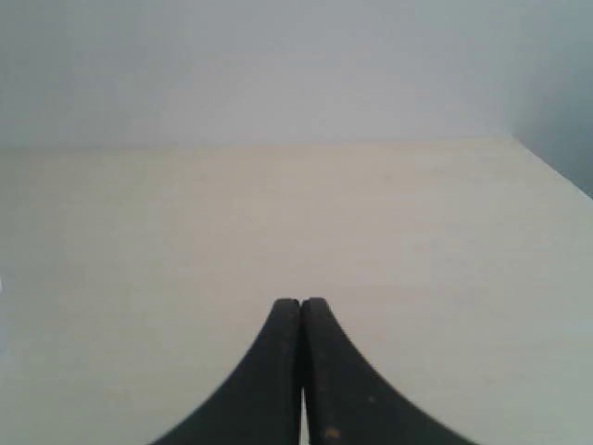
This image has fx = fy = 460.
Q1. What's the depth of the surface at 228,97 in this frame?
1: 2.809 m
2: 1.732 m
3: 1.068 m
4: 0.658 m
A1. 4

Q2. If I'm looking through this camera, how far away is the surface at 453,177?
1: 0.613 m
2: 0.308 m
A2. 1

Q3. quick q: the surface at 386,330 farther from cam than the surface at 246,206?
1: Yes
2: No
A3. 2

Q4. which is deeper the surface at 561,295 or the surface at 266,245
1: the surface at 561,295
2: the surface at 266,245
A4. 2

Q5. Estimate the distance between the camera and the surface at 304,192.
1: 2.680 m
2: 5.741 m
3: 0.584 m
4: 1.251 m
A5. 3

Q6. Roughly how far is the surface at 228,97 from the surface at 453,177 in the actual scene?
1: 0.096 m
2: 0.333 m
3: 0.220 m
4: 0.145 m
A6. 2

Q7. Please determine how far apart the surface at 304,192 and the surface at 386,330 are.
1: 0.370 m
2: 0.552 m
3: 0.826 m
4: 0.247 m
A7. 4

